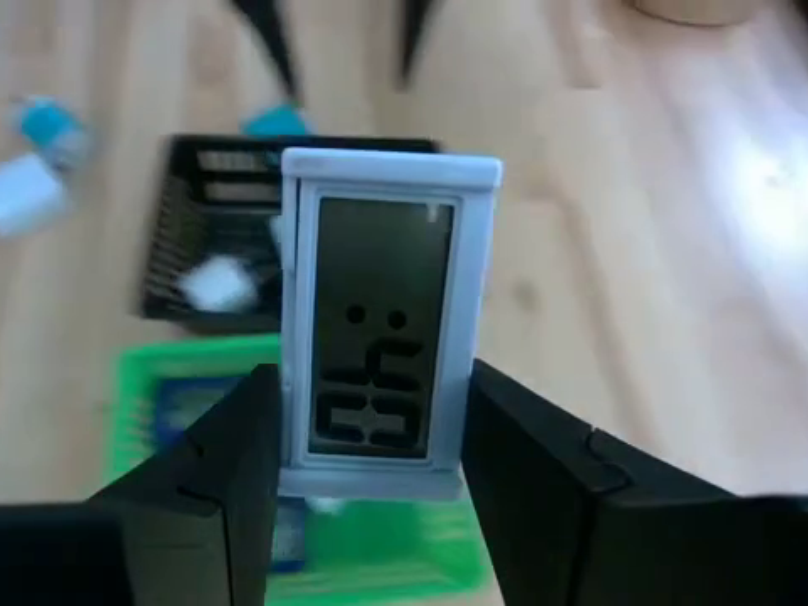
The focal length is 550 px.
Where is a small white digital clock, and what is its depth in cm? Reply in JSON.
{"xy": [386, 329], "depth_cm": 9.2}
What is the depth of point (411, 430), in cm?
9.6
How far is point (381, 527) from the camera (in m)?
0.27
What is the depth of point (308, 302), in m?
0.09
